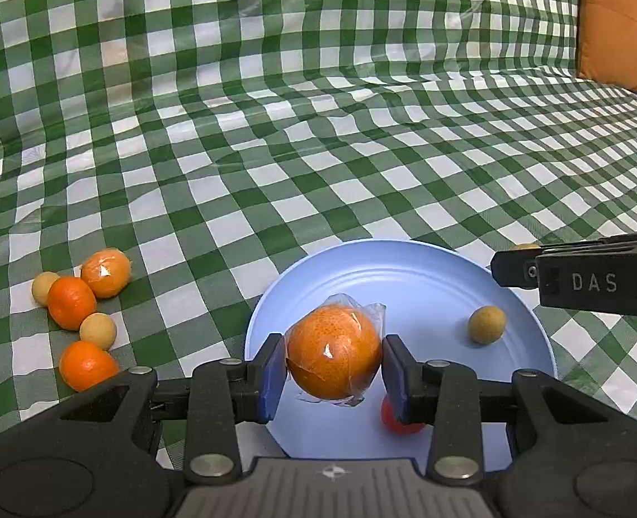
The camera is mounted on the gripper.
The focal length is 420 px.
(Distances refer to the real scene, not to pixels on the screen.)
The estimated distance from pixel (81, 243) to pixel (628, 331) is 0.479 m.
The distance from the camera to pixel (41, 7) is 0.335 m.
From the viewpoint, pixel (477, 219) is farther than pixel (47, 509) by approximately 0.346 m.
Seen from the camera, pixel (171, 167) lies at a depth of 0.401 m.
